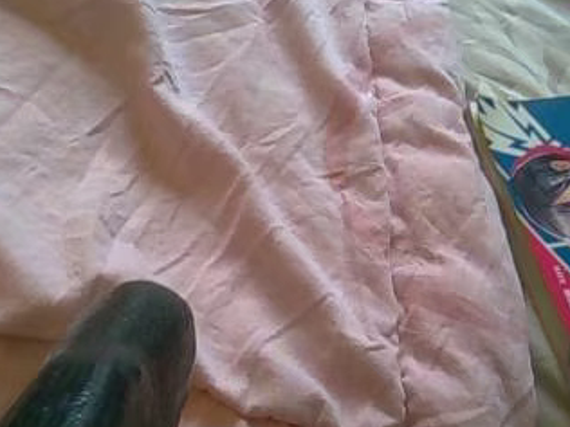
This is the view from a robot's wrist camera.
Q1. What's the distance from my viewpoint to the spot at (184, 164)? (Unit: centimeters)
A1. 27.6

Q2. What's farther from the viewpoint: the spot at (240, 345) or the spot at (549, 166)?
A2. spot at (549, 166)

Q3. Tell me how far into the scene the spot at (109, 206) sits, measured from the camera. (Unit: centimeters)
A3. 25.6

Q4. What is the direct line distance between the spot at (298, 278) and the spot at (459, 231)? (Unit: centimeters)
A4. 6.5

